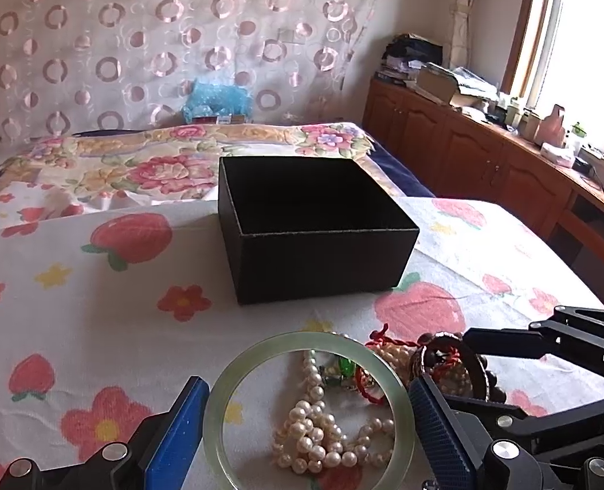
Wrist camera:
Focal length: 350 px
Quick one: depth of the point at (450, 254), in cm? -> 33.1
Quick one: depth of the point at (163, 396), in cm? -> 16.8
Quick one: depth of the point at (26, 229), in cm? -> 27.1
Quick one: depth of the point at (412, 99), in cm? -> 183.4
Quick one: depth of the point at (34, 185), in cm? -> 80.1
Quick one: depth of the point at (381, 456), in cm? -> 15.3
